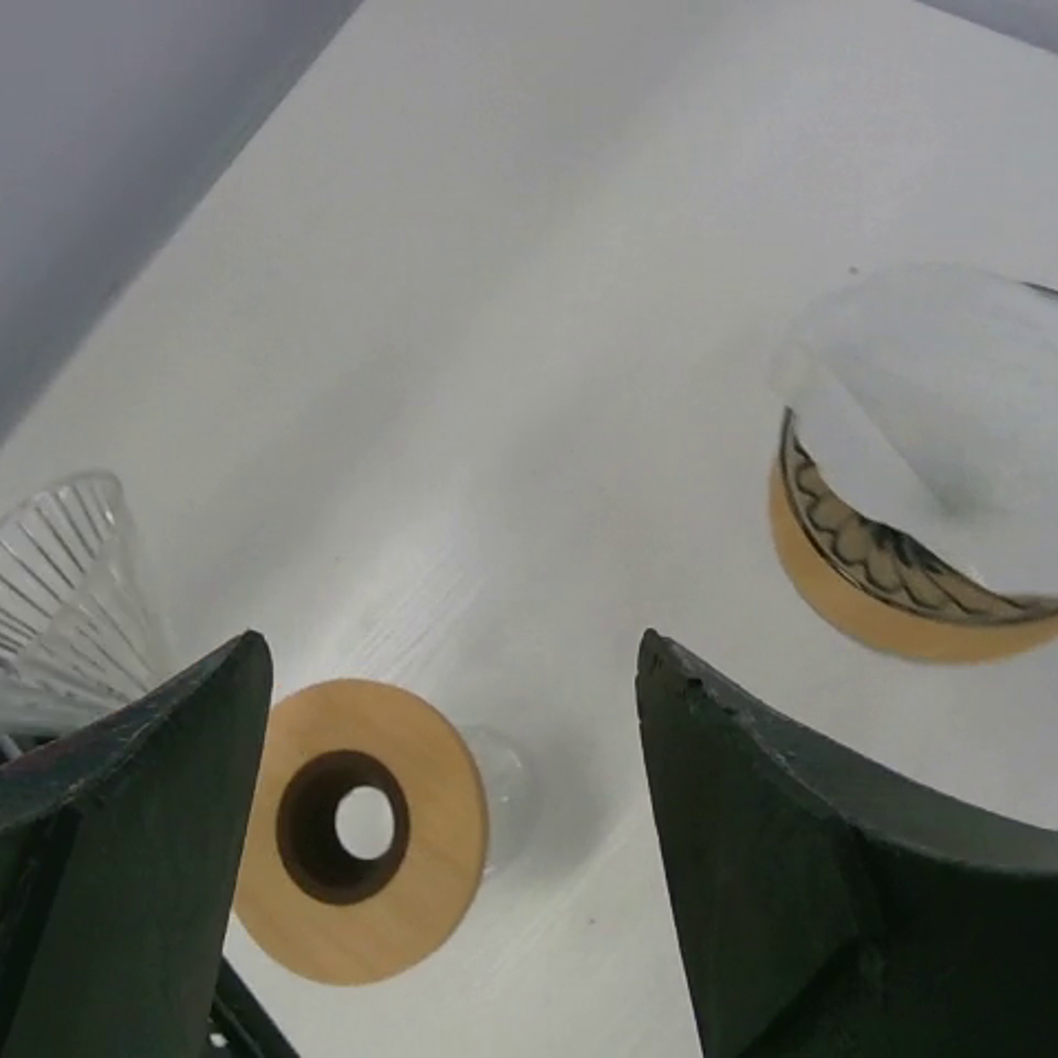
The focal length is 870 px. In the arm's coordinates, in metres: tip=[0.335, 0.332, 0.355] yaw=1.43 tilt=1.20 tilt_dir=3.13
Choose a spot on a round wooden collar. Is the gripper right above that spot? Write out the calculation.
Round wooden collar: pixel (336, 915)
Where the gripper would land: (658, 757)
Gap right in the image ≈ -0.116 m
Gap up in the image ≈ -0.068 m
Image right, in the arm's axes = (cos(yaw), sin(yaw)) = (cos(1.43), sin(1.43)) = (0.140, 0.990)
Image up, in the arm's axes = (-sin(yaw), cos(yaw)) = (-0.990, 0.140)
Move = gap right * image right + gap up * image up = -0.116 * (0.140, 0.990) + (-0.068) * (-0.990, 0.140) = (0.051, -0.124) m
Goal = tip + move = (0.335, 0.332) + (0.051, -0.124) = (0.386, 0.208) m
Distance to move = sqrt(0.051^2 + (-0.124)^2) = 0.134 m
Lined up (within 0.02 m)? 0.134 >= 0.02, so no
